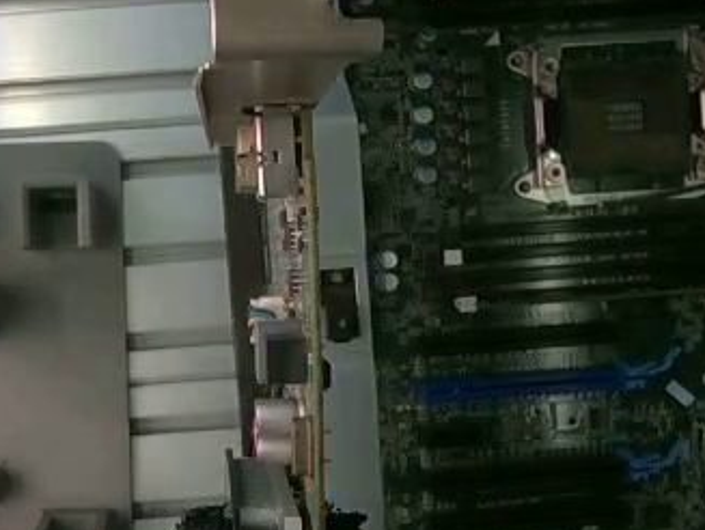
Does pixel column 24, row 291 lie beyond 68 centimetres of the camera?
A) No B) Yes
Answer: A
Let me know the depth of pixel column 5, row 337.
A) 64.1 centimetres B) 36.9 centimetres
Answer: B
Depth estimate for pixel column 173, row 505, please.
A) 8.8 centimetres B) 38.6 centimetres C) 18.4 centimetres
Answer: B
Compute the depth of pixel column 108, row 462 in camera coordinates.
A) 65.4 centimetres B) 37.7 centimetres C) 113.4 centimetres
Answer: B
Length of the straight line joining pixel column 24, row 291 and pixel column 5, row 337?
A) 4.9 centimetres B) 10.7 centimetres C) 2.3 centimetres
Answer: C
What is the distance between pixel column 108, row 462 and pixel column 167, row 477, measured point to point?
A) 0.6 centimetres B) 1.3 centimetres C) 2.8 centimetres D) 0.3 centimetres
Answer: C
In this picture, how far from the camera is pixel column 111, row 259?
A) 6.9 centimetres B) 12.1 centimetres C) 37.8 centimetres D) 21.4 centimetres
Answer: C
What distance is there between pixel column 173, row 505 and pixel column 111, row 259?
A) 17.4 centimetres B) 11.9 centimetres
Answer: B
